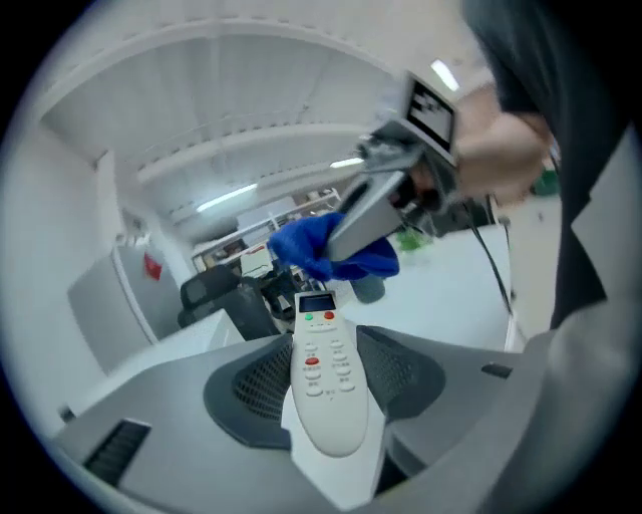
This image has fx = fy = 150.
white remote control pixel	(323, 367)
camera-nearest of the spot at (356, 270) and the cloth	the cloth
